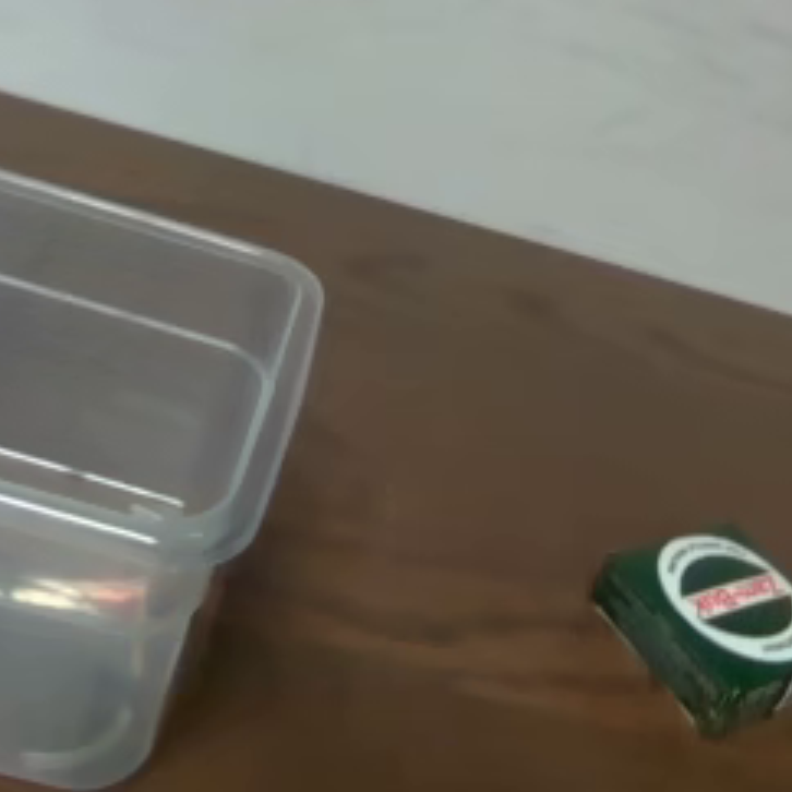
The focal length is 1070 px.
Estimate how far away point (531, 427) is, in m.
0.458
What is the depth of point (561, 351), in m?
0.523
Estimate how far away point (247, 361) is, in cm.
32.5
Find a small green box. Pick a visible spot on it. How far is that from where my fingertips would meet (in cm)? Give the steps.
Where the fingertips would meet: at (374, 725), depth ≈ 9.5 cm
Small green box: at (724, 630), depth ≈ 34.0 cm
Forward = object depth - fingertip depth = 34.0 - 9.5 = 24.5 cm
Right of the fingertips ≈ 11.2 cm
Down from the fingertips ≈ 6.0 cm
Distance = √(forward² + right² + down²) = √(24.5² + 11.2² + 6.0²) = 27.6 cm
